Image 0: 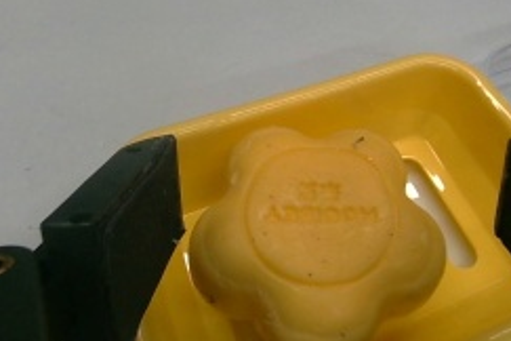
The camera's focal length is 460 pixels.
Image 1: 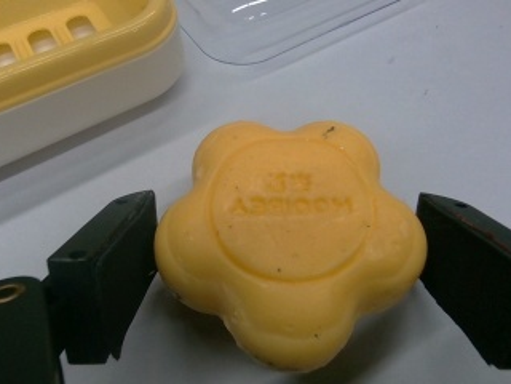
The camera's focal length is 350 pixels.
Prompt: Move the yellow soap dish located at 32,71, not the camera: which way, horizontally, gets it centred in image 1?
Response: right

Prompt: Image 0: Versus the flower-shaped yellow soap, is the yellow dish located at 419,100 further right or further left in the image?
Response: right

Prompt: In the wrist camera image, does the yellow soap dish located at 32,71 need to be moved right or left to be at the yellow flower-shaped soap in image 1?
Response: right

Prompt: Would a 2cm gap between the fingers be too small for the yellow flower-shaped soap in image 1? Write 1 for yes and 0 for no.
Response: 1

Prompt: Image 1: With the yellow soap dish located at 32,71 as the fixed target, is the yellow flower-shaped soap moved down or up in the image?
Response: up

